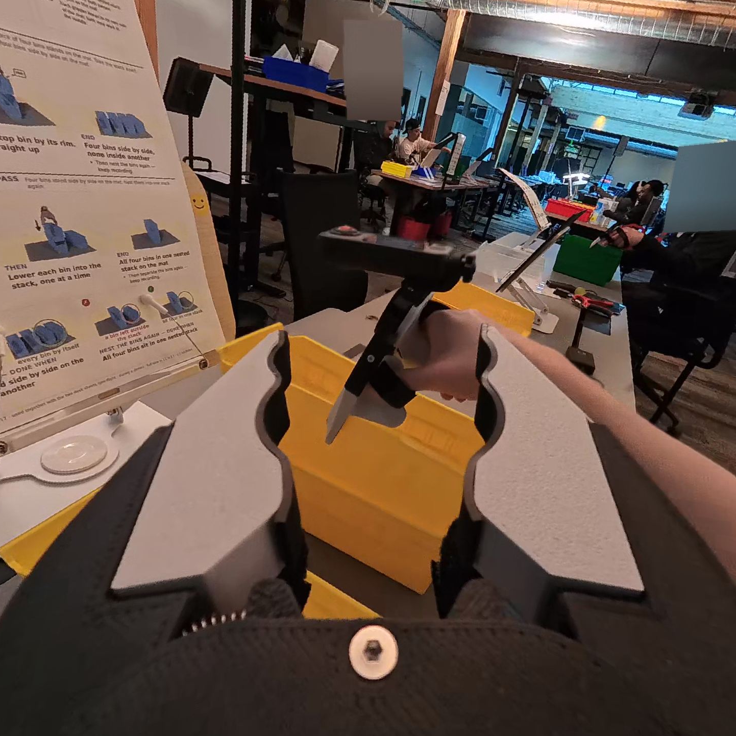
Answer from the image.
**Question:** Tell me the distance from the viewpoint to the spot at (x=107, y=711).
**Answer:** Approx. 0.05 m

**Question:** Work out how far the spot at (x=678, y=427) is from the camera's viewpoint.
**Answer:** Approx. 2.32 m

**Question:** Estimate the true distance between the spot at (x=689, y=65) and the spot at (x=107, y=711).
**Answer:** Approx. 7.14 m

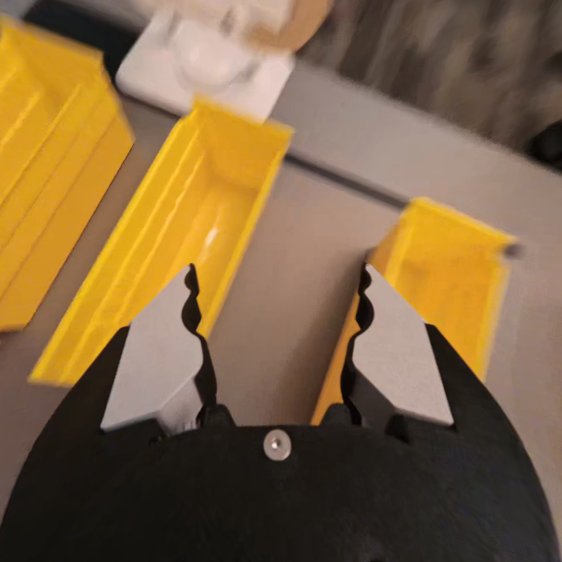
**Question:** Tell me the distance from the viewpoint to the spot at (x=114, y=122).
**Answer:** Approx. 0.28 m

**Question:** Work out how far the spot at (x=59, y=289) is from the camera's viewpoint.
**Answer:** Approx. 0.28 m

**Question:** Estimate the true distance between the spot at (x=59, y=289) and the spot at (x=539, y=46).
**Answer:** Approx. 2.70 m

